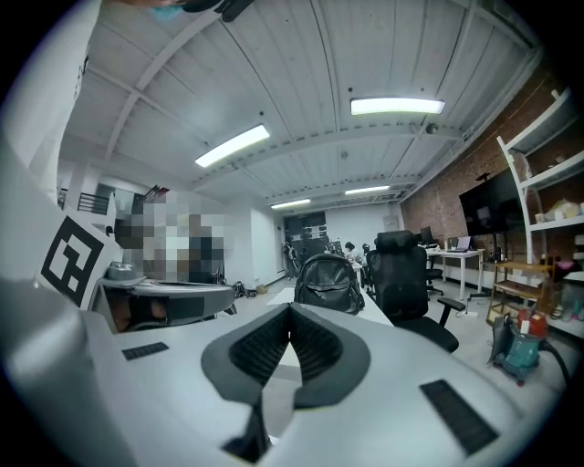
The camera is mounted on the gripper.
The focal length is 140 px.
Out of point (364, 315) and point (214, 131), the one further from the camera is point (214, 131).
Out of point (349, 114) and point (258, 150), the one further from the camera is point (258, 150).
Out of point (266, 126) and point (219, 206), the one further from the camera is point (219, 206).
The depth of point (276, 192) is 413 centimeters.
